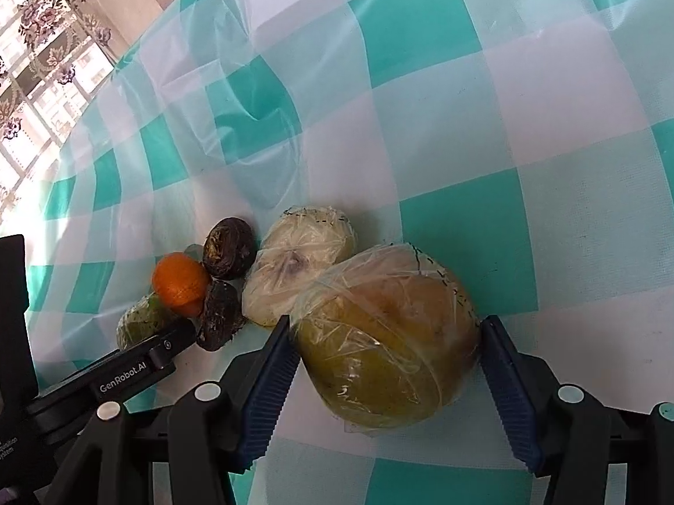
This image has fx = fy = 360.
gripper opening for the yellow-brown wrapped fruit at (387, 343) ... 5.3 cm
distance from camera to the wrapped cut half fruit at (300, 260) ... 15.7 cm
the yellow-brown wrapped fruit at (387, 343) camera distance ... 9.4 cm
